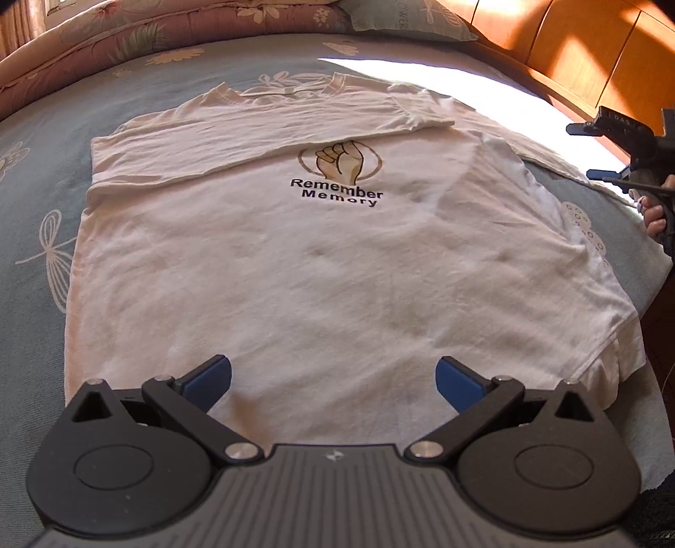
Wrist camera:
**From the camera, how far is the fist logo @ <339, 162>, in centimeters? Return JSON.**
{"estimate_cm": 27.1}

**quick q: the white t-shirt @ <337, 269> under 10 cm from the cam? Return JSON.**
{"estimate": false}

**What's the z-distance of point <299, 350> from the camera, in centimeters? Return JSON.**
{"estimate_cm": 16.6}

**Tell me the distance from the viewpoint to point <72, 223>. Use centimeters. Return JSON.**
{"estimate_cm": 20.1}

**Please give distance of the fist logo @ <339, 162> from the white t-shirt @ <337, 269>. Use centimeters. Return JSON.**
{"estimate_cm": 12.5}

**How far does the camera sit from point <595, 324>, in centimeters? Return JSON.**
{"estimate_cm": 19.8}

